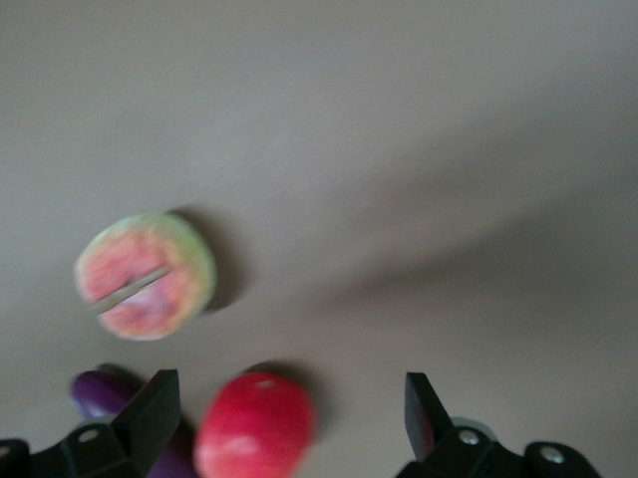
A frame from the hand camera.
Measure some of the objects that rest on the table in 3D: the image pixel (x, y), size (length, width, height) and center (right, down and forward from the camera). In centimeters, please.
1. pink and green toy fruit: [145, 276]; [6.9, 6.7, 6.4]; [-9.8, 1.9, 24.5] cm

